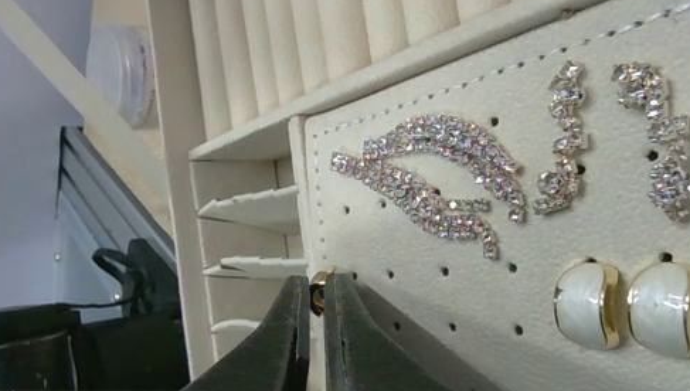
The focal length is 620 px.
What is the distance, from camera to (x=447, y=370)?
0.423ft

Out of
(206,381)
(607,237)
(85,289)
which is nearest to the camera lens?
(206,381)

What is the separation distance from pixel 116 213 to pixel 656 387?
455mm

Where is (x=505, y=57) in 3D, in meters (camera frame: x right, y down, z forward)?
(0.030, -0.026, 0.118)

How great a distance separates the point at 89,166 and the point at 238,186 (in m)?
0.357

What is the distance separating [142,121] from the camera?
0.341m

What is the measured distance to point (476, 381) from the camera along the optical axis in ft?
0.404

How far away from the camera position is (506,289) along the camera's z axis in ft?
0.386

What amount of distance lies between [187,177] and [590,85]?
5.66 inches

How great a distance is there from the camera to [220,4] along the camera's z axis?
0.680 feet

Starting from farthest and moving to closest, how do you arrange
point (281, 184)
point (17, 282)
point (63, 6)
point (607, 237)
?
point (17, 282) → point (63, 6) → point (281, 184) → point (607, 237)

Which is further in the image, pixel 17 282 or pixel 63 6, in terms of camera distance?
pixel 17 282

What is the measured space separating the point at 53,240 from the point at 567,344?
1.975ft

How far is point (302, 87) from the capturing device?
0.179 metres

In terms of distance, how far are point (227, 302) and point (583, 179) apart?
13.8cm

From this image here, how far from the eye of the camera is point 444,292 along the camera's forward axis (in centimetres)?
13.0

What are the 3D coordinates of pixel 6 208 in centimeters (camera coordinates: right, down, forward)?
(-31.9, 1.3, 56.5)

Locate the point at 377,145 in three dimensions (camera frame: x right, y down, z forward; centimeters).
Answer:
(0.7, -1.1, 14.2)

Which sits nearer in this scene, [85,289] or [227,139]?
[227,139]

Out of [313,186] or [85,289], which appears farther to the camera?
[85,289]

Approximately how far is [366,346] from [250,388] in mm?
24

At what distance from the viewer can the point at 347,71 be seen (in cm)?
15.9

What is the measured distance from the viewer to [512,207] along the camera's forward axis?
4.56 inches
